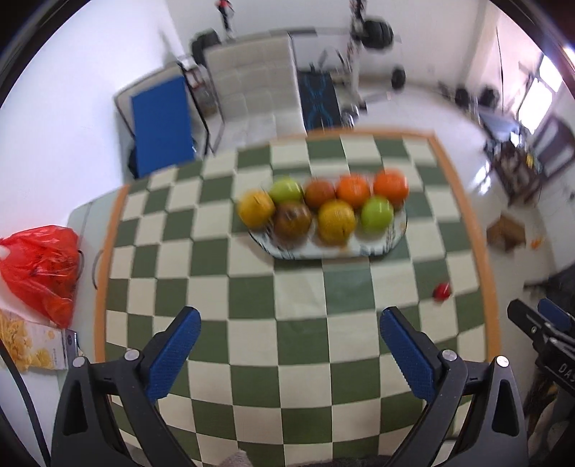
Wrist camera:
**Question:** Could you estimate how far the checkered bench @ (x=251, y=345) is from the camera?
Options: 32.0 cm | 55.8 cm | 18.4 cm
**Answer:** 32.0 cm

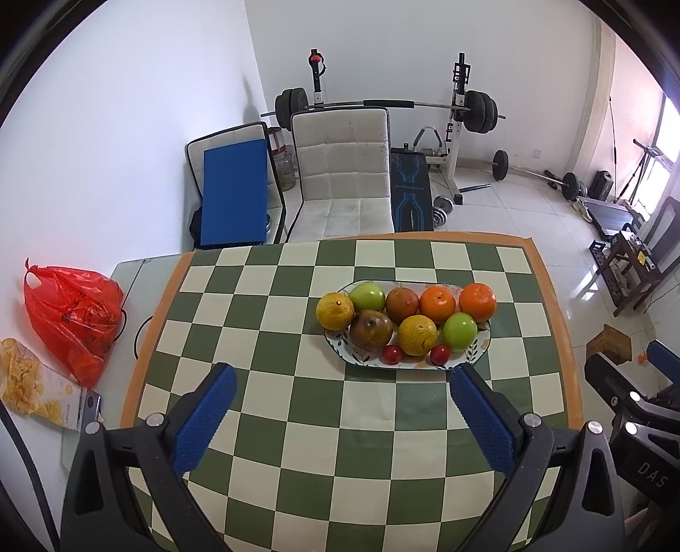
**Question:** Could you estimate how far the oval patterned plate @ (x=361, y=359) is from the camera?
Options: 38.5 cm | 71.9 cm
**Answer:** 38.5 cm

